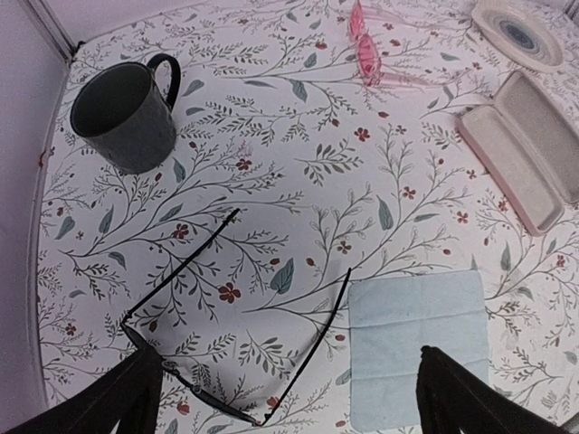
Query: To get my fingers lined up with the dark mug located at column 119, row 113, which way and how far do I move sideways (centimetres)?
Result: Best guess: 18.5 centimetres to the left.
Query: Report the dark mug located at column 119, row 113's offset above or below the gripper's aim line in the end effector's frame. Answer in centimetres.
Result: The gripper should go 5.9 centimetres up.
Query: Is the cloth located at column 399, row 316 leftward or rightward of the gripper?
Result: Should be right.
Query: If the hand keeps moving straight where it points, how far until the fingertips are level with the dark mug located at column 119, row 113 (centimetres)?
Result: Looks like 24.9 centimetres.
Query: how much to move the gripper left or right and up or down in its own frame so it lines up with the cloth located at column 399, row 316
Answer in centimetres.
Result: Shift 9.8 centimetres to the right and 10.1 centimetres down.
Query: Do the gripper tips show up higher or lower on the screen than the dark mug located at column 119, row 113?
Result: In the picture, the gripper tips appear lower than the dark mug located at column 119, row 113.
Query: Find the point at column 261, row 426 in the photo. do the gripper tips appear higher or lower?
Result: In the photo, the gripper tips appear higher than the point at column 261, row 426.
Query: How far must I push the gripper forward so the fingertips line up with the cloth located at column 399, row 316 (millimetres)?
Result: The cloth located at column 399, row 316: 123 millimetres.
